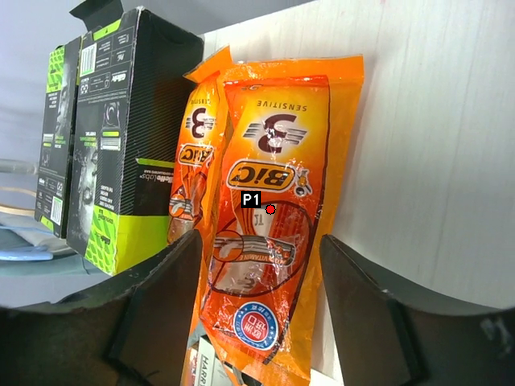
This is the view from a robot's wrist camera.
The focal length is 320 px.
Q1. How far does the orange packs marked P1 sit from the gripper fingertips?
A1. I'd put it at 0.6 in.

